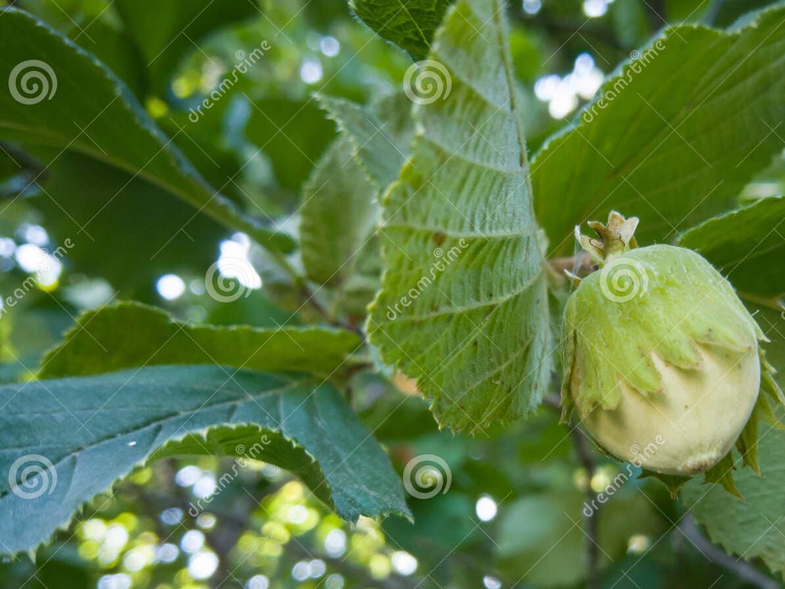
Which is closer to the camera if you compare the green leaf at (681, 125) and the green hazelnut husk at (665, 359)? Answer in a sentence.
Checking the green leaf at (681, 125) against the green hazelnut husk at (665, 359), the one with less depth is the green hazelnut husk.
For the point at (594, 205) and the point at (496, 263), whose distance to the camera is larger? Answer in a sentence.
Given the point at (594, 205) and the point at (496, 263), the farther one from the lens is the point at (594, 205).
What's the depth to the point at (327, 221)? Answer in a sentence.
In camera coordinates, the point at (327, 221) has a depth of 0.152 meters.
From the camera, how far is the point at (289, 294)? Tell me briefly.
The depth of the point at (289, 294) is 0.160 meters.
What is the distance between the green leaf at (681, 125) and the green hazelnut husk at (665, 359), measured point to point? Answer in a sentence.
The distance separating the green leaf at (681, 125) and the green hazelnut husk at (665, 359) is roughly 0.038 meters.
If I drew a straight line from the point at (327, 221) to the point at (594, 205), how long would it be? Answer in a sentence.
As the crow flies, the point at (327, 221) to the point at (594, 205) is 0.044 meters.
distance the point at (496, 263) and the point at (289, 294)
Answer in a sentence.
The segment joining the point at (496, 263) and the point at (289, 294) has a length of 0.069 meters.
